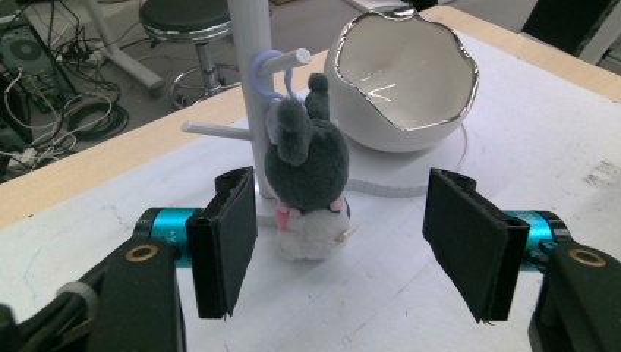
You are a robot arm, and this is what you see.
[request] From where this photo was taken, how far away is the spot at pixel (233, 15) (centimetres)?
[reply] 16.1
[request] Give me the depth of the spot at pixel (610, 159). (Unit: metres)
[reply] 0.330
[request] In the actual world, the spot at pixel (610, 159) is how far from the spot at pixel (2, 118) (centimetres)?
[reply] 166.9
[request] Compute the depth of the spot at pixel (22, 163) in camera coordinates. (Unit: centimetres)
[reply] 114.7
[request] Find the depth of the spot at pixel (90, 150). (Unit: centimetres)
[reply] 34.6
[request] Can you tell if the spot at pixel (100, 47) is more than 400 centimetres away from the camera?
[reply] nope
